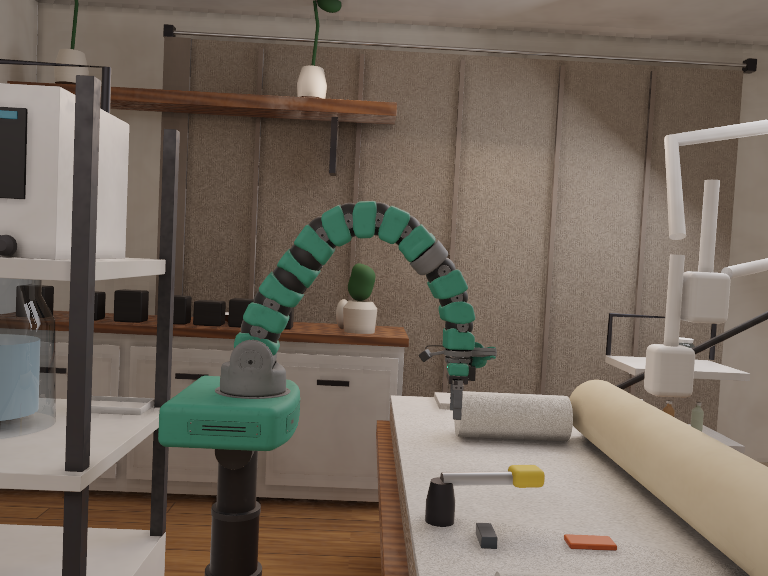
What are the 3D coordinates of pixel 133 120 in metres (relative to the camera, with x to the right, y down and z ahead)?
(-1.667, -1.115, 4.506)

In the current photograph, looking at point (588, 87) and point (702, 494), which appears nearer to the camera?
point (702, 494)

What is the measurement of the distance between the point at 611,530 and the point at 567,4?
3258 mm

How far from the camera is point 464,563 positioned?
1580 millimetres

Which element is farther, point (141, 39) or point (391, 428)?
point (141, 39)

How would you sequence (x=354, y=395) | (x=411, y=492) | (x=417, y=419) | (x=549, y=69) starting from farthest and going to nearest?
(x=549, y=69)
(x=354, y=395)
(x=417, y=419)
(x=411, y=492)

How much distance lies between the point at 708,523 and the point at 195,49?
397.4cm

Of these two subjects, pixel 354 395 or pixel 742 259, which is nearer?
pixel 354 395

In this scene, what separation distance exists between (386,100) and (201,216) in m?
1.420

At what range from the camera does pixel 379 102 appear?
4092mm

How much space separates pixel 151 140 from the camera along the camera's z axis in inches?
177.76

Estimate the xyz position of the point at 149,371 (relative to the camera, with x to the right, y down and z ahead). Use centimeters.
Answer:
(-130.4, 46.4, 376.5)

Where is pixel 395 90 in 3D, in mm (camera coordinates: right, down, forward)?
(75, -1283, 4397)

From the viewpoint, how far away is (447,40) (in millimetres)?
4527

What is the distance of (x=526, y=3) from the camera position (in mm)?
4052

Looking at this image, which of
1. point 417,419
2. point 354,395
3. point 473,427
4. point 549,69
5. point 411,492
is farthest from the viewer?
point 549,69

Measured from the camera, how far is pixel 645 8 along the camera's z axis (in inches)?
158.92

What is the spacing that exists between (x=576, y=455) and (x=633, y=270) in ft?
7.546

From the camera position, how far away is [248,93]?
4.377m

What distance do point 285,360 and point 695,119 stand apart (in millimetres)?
3079

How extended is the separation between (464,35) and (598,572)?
12.392ft

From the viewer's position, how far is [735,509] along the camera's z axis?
154.6 centimetres

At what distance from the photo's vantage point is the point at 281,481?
381.8cm
